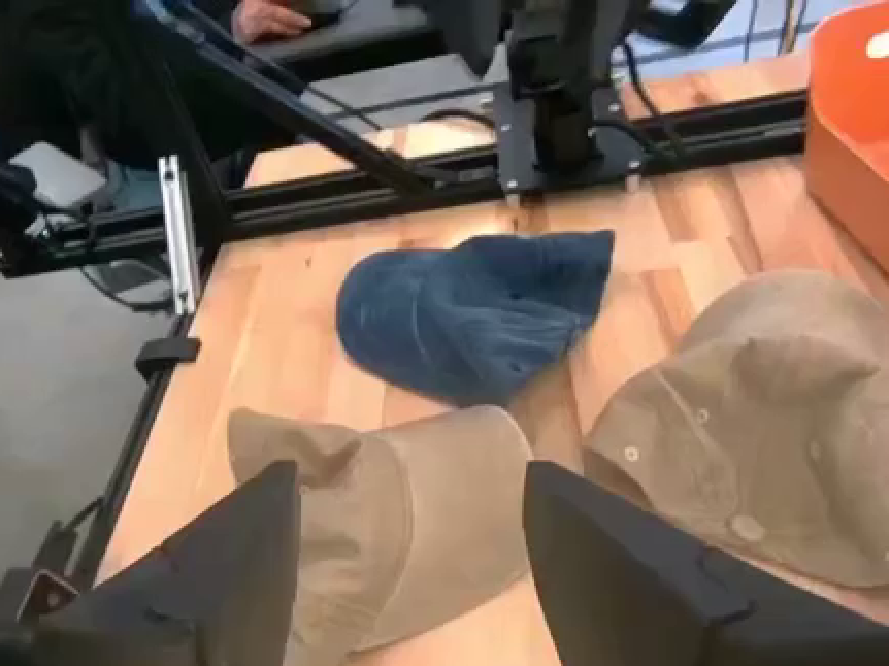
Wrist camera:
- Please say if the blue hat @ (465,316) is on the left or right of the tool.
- Right
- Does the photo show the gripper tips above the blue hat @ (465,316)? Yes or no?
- No
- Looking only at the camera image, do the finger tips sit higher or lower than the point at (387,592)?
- Higher
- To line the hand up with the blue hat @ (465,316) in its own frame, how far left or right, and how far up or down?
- 6.4 cm right, 6.9 cm down
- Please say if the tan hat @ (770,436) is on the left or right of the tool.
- Right
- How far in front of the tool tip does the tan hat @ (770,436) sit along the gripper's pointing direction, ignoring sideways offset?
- 21.7 cm
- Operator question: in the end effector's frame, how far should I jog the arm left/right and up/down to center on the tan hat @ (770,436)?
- 20.4 cm right, 9.5 cm down
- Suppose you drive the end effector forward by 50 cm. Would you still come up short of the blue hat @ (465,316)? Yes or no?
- No
